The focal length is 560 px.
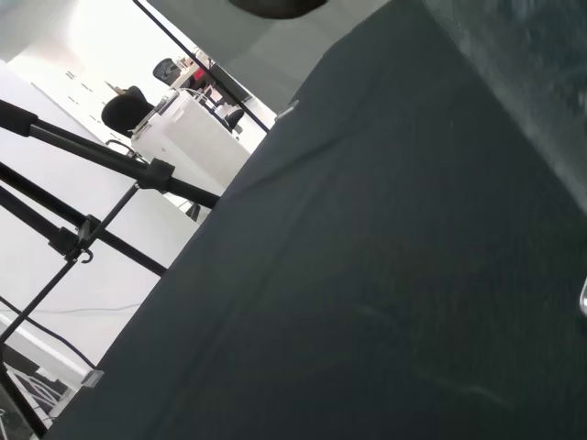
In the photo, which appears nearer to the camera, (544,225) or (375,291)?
(544,225)

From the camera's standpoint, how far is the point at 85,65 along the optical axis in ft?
28.091

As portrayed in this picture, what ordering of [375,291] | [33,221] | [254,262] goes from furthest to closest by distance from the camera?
[33,221] > [254,262] > [375,291]

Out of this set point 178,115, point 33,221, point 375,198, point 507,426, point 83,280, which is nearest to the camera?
point 507,426

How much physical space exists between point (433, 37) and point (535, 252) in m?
0.360

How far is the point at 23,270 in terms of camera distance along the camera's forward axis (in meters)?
2.258

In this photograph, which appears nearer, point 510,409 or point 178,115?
point 510,409

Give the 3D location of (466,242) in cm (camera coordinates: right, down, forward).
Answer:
(8.3, 1.1, 27.5)

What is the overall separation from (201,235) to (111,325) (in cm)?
187.0

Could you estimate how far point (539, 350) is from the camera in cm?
20.1

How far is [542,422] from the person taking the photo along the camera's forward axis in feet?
0.594

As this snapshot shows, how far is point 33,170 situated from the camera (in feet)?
7.455

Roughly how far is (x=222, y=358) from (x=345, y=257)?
0.112 m

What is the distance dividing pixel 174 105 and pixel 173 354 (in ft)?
8.124

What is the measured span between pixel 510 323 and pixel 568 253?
0.119 ft

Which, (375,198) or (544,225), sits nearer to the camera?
(544,225)

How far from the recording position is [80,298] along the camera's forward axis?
233.5 cm

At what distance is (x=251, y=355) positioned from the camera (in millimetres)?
357

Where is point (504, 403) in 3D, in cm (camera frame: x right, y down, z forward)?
(7.2, 6.4, 19.6)

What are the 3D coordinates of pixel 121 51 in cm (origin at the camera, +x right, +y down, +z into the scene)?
(-257.6, -250.2, 833.7)

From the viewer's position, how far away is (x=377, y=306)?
29.2cm

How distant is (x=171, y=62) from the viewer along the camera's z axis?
7.715m

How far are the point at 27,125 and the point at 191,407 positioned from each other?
19.85 inches
